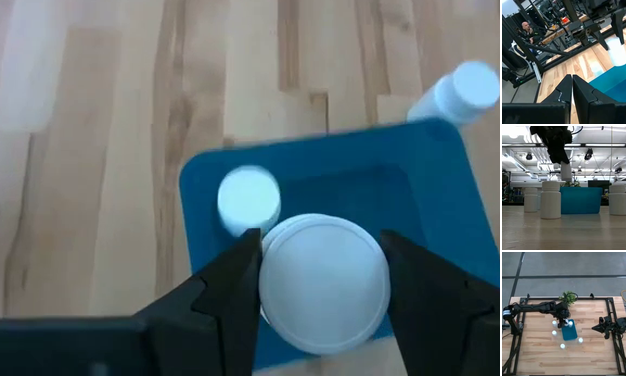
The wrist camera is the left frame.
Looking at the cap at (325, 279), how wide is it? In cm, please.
3.4 cm
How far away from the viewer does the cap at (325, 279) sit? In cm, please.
9.0 cm
